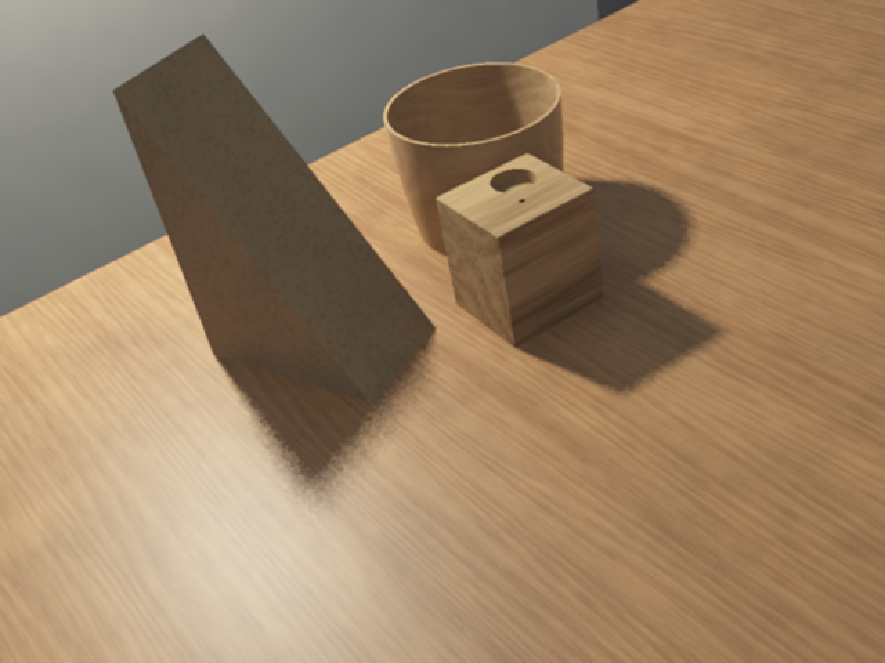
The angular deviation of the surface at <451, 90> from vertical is 2 degrees.
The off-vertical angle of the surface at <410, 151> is 1 degree.
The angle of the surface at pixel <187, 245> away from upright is 0 degrees.
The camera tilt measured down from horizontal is 37 degrees.
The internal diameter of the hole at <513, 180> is 27 mm.
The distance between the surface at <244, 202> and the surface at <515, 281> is 156 mm.
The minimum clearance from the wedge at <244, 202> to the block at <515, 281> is 23 mm.
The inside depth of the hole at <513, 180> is 9 mm.
